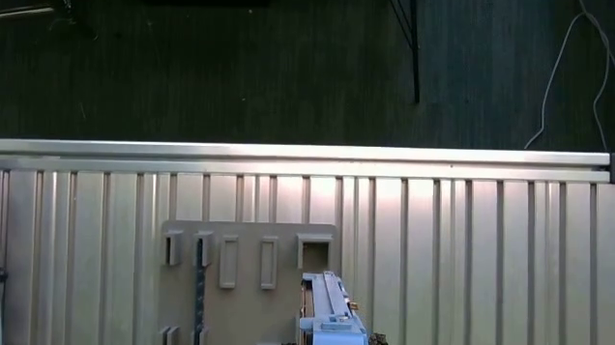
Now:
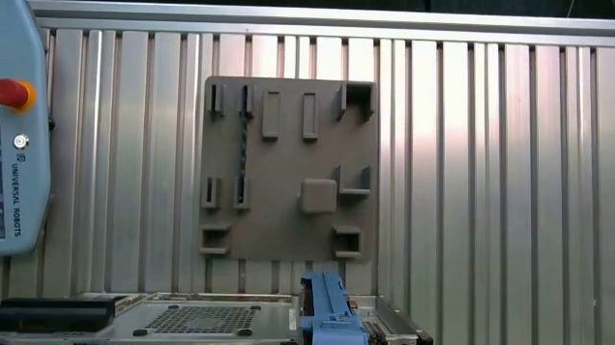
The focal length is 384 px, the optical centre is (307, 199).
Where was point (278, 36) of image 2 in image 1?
[238, 175]
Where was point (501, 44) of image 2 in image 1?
[468, 180]
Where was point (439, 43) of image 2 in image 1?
[404, 179]
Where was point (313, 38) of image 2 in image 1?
[274, 176]
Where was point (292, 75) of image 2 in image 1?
[251, 218]
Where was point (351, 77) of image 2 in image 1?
[312, 220]
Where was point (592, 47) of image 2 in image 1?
[561, 182]
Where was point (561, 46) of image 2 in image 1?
[530, 181]
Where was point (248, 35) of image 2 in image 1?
[206, 174]
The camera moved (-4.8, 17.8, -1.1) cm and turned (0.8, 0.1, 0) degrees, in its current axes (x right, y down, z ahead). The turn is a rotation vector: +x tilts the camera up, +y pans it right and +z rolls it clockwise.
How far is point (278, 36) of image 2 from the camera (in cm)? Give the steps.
In image 1: (238, 175)
Lens distortion: small
Corrected for the turn = (238, 175) rotated by (-0.8, -0.1, 0) degrees = (237, 180)
Parallax in y = 180 - 36 = 144 px
Pixels from centre = 180 - 199 = -19 px
Depth = (focal length * move down - pixels from centre * move ahead) / parallax = (384 * 17.8 - (-19) * (-1.1)) / 144 = (6835.2 - 20.9) / 144 = 6814.3 / 144 = 47.3 cm
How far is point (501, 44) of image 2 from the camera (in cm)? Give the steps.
In image 1: (468, 180)
Lens distortion: small
Corrected for the turn = (468, 180) rotated by (-0.8, -0.1, 0) degrees = (467, 185)
Parallax in y = 185 - 44 = 141 px
Pixels from centre = 185 - 199 = -14 px
Depth = (focal length * move down - pixels from centre * move ahead) / parallax = (384 * 17.8 - (-14) * (-1.1)) / 141 = (6835.2 - 15.4) / 141 = 6819.8 / 141 = 48.4 cm
